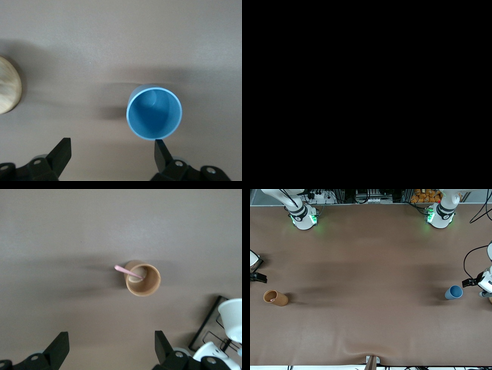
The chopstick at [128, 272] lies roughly 18.2 cm from the fingertips.
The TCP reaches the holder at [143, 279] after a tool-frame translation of 7.9 cm right, 3.0 cm up and 28.3 cm forward.
